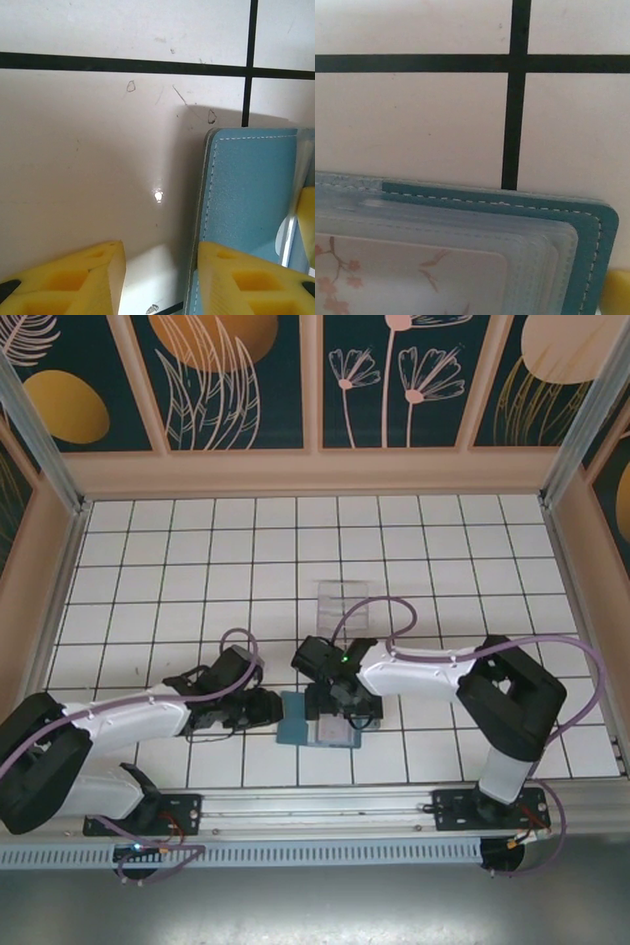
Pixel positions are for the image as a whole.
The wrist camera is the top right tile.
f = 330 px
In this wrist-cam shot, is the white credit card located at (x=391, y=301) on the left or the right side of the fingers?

Left.

